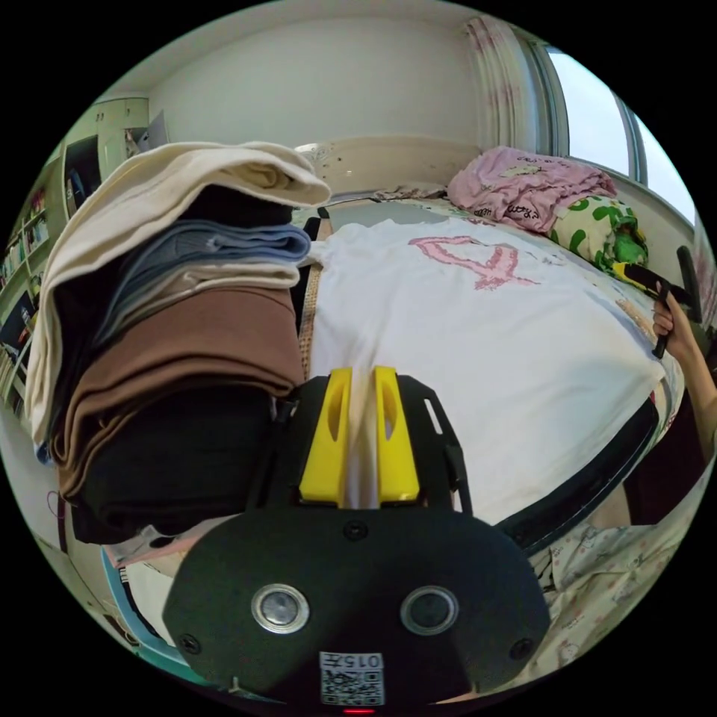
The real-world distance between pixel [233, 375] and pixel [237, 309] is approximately 4.7 centimeters.
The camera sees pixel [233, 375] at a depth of 9.8 centimeters.
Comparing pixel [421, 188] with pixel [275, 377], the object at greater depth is pixel [421, 188].
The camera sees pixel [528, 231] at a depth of 73.4 centimeters.
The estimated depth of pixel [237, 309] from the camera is 11.7 centimeters.
